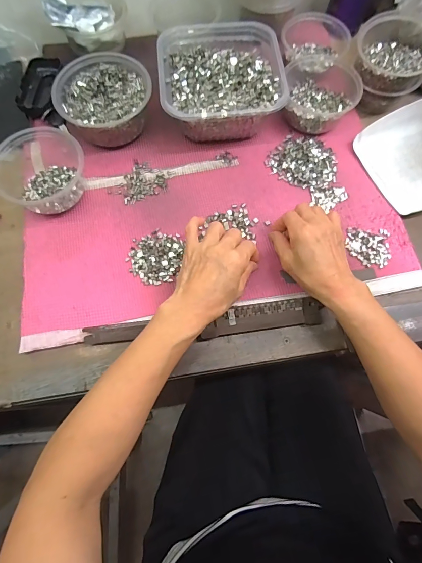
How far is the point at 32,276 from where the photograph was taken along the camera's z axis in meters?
0.422

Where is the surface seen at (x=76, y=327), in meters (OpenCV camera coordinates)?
(-0.168, 0.058, 0.400)

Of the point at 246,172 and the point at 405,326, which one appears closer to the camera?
the point at 405,326

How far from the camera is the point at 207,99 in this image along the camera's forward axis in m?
0.454

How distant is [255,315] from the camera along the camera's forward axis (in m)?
0.397

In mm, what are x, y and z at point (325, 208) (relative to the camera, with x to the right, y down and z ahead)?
(164, -103, 456)

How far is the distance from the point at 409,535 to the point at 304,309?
0.605 metres

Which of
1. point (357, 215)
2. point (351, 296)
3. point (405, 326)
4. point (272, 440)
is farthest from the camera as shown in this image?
point (272, 440)

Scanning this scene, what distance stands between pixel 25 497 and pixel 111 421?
0.297 feet

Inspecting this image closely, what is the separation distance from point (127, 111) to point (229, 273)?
11.13 inches

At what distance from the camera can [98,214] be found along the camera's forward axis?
1.482 feet

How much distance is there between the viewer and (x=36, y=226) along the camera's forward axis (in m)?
0.440

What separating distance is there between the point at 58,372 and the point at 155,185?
0.282 meters

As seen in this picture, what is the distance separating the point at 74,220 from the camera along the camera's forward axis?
446mm

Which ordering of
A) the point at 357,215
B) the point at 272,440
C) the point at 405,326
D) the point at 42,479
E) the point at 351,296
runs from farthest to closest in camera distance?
the point at 272,440 → the point at 357,215 → the point at 405,326 → the point at 351,296 → the point at 42,479

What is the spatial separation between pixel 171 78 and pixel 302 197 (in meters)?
0.256

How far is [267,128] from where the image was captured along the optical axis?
50.5 centimetres

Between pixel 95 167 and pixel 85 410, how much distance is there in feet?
1.131

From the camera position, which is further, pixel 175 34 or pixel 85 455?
pixel 175 34

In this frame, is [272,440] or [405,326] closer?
[405,326]

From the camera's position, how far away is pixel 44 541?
24.5 cm

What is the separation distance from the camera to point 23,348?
390mm

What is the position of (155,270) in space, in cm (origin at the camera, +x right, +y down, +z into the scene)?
(-7.3, -1.4, 42.0)
